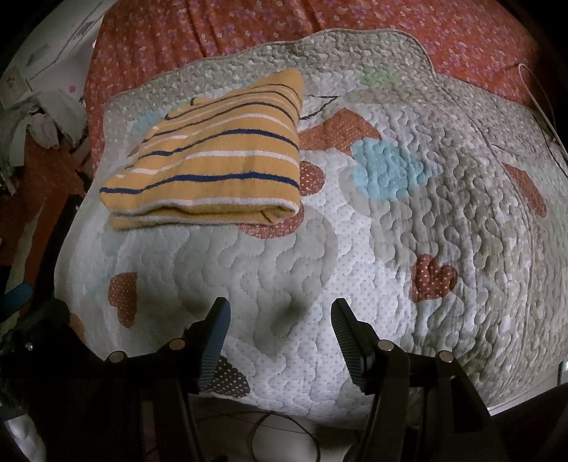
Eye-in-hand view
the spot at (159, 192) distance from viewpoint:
154 millimeters
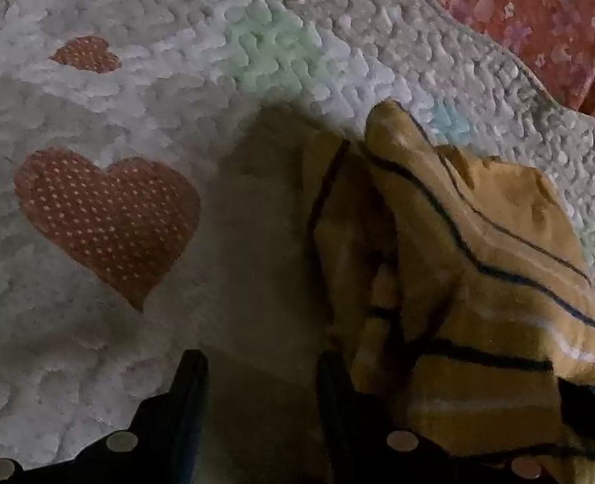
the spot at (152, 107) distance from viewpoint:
226 millimeters
